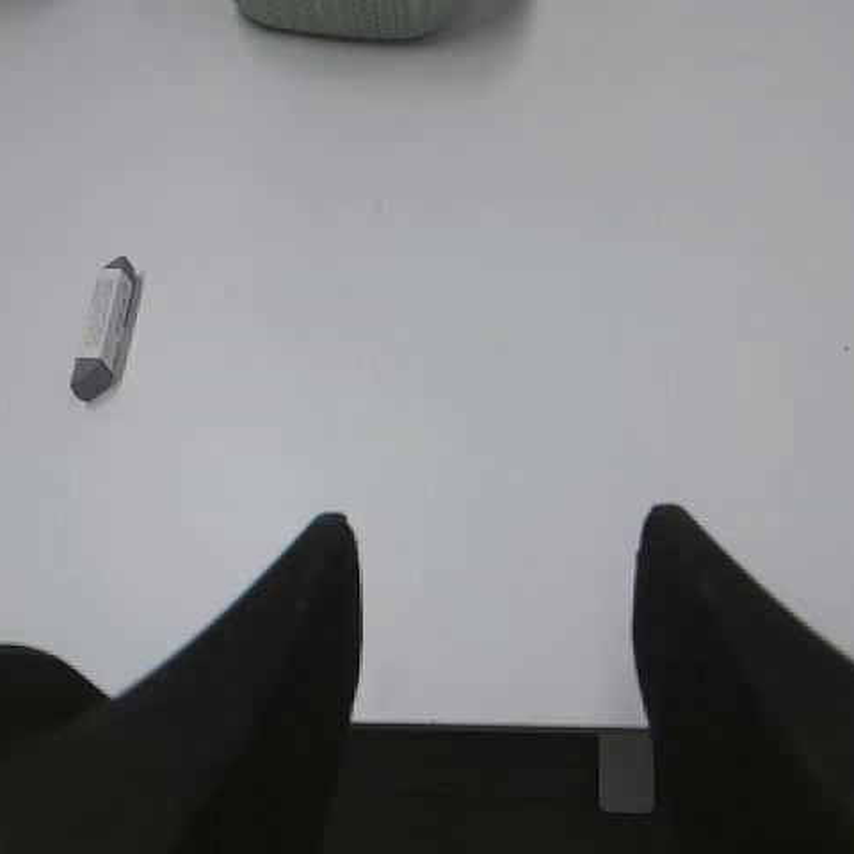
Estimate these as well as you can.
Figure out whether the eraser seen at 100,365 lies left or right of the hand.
Left
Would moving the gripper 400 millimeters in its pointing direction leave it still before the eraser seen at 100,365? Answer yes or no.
No
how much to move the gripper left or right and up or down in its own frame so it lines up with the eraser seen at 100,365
158 millimeters left, 63 millimeters down
